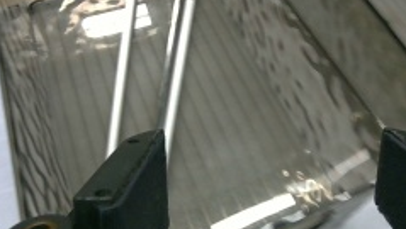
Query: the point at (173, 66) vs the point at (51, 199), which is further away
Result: The point at (173, 66)
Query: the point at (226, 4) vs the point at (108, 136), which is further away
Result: The point at (226, 4)
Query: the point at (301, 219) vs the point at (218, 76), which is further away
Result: The point at (218, 76)
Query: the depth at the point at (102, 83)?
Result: Roughly 10.6 inches
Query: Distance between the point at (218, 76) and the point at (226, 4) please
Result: Roughly 2.8 inches
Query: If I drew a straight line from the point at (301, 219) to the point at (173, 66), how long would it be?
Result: Roughly 6.4 inches
